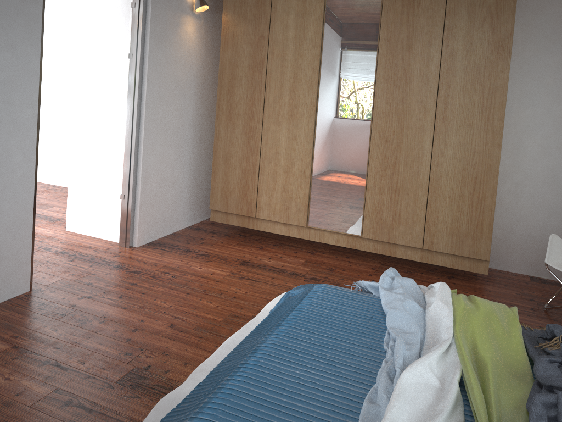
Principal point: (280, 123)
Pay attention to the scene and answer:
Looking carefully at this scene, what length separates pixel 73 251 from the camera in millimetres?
3454

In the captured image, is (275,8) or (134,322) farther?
(275,8)

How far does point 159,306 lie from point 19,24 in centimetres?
172

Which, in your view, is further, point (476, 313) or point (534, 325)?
point (534, 325)

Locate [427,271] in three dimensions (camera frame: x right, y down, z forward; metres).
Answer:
(1.11, 1.11, 3.61)

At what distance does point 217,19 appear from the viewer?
4428 mm

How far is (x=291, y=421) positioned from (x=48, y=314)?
5.54 ft

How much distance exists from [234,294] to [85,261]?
1.11 m

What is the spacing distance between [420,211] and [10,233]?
2.60 meters

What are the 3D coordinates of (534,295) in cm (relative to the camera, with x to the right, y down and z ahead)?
(174, 118, 329)

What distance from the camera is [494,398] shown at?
4.73 ft

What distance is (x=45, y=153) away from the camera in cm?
558

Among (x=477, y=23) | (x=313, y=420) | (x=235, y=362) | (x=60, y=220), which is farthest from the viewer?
(x=60, y=220)

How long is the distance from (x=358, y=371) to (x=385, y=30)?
7.92 feet

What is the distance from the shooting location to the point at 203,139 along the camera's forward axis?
14.4 ft

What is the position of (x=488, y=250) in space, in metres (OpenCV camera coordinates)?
(1.41, 0.86, 3.25)

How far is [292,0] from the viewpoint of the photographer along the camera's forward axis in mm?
3736

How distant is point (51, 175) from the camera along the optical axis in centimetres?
556

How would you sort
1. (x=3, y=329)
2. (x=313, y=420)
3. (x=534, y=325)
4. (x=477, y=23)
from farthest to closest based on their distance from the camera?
(x=477, y=23)
(x=534, y=325)
(x=3, y=329)
(x=313, y=420)

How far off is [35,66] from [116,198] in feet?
4.54

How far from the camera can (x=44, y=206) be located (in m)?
4.59

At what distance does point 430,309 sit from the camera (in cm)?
205
